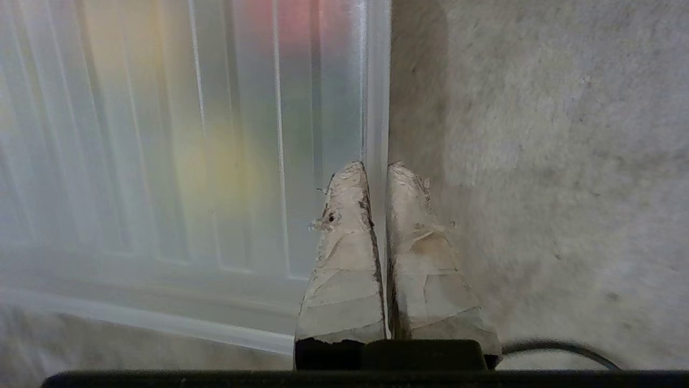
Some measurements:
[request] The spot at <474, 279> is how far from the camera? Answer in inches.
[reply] 10.0 in.
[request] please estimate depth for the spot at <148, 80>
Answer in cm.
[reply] 21.6 cm.
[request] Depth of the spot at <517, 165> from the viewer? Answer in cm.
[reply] 21.8 cm.
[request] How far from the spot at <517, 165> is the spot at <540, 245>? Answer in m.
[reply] 0.061 m.
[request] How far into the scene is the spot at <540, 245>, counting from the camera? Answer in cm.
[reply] 23.5 cm.
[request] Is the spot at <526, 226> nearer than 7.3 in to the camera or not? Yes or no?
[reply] No.
